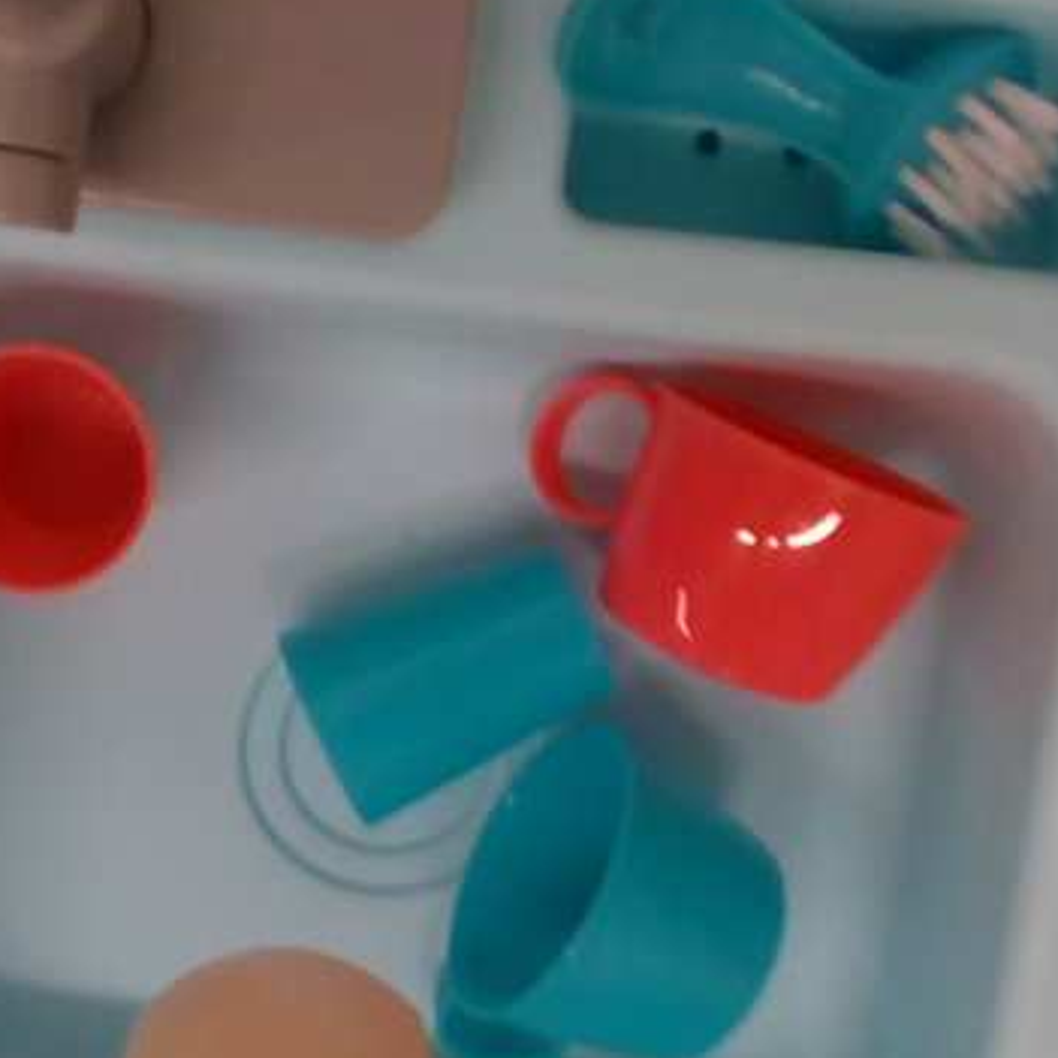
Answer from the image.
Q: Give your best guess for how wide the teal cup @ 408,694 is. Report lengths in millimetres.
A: 33 millimeters
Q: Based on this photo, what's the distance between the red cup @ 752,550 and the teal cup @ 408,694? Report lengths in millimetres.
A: Close to 64 millimeters.
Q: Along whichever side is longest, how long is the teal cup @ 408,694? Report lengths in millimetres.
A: Probably 53 millimeters.
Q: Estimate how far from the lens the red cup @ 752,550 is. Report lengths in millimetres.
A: Its depth is about 311 millimeters.
